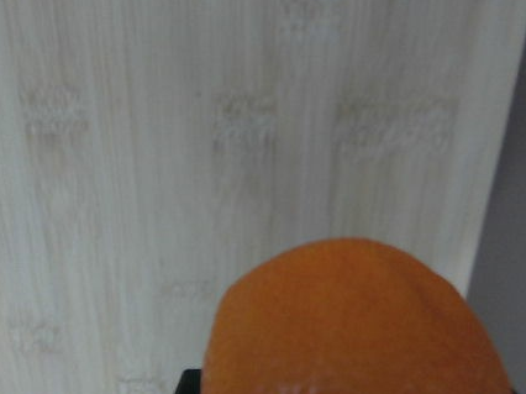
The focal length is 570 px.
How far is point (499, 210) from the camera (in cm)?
23.3
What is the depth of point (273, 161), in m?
0.202
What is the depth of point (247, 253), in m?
0.220
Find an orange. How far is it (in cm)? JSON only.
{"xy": [354, 385], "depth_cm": 10.6}
